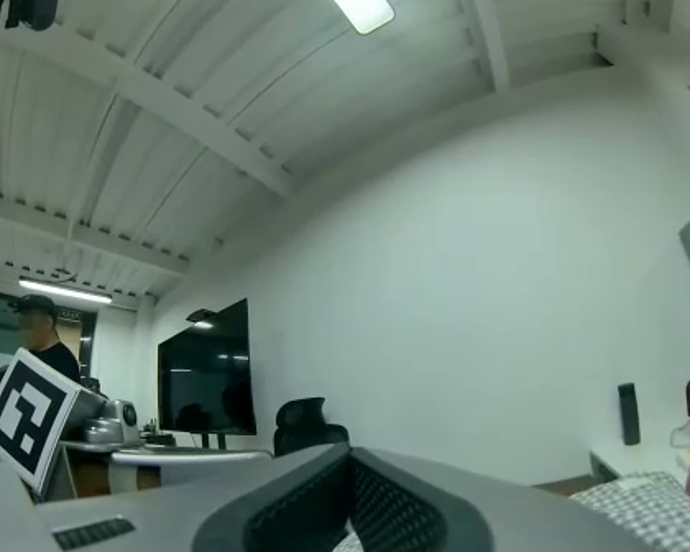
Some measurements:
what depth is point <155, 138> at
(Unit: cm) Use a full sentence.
Along the camera's viewing axis, point <155, 138> is 144.3 cm out.
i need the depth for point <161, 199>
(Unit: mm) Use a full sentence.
The distance between the lens and point <161, 199> is 1929 mm.
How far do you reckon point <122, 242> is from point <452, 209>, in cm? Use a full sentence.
Point <122, 242> and point <452, 209> are 308.5 cm apart.
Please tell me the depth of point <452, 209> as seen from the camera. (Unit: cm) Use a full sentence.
The camera sees point <452, 209> at a depth of 121.6 cm.
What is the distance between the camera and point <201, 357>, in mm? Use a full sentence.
Point <201, 357> has a depth from the camera of 1333 mm.
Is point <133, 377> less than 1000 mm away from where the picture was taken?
no
